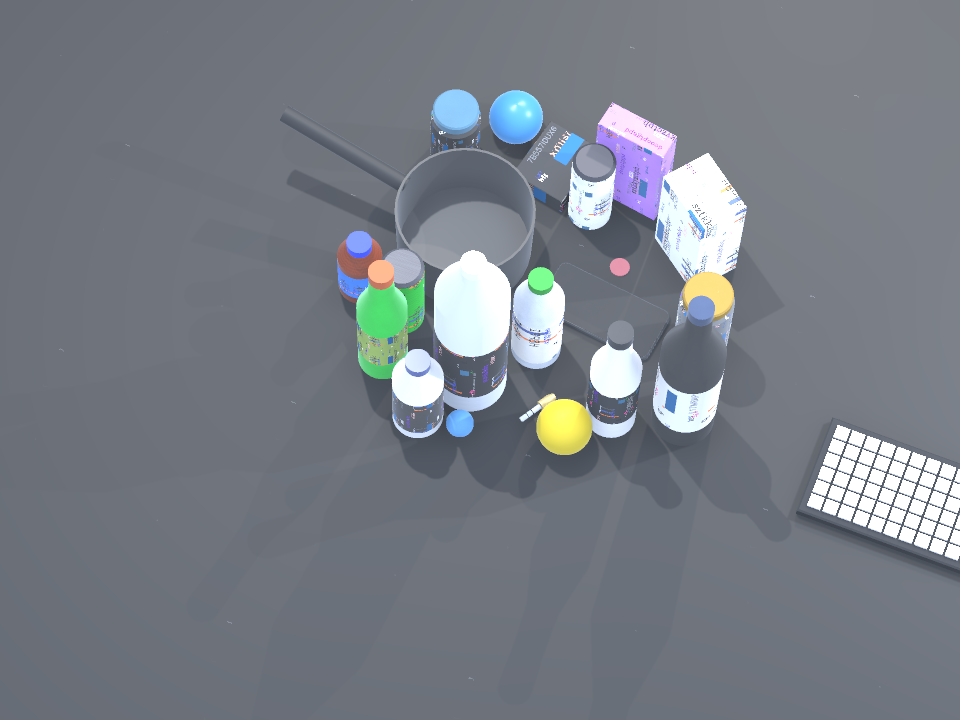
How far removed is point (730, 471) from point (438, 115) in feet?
1.826

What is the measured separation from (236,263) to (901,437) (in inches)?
32.85

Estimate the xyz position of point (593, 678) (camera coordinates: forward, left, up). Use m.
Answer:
(3.846, -0.131, -0.369)

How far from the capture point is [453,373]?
389.9 centimetres

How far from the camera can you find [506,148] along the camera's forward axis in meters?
4.137

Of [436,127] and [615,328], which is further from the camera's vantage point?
[436,127]

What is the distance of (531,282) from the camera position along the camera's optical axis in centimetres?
385.4

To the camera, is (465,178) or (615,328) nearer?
(615,328)

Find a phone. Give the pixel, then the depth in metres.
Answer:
(606, 307), 4.038 metres

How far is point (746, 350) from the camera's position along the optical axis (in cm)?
402.6

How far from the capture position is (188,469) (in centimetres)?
394.8

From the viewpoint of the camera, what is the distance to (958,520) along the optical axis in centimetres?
391.8

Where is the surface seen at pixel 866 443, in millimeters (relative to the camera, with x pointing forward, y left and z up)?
(3958, -460, -99)

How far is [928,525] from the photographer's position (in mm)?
3915

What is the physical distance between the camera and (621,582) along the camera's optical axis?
3896mm

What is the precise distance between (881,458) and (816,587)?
179mm

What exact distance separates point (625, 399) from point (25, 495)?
719 mm
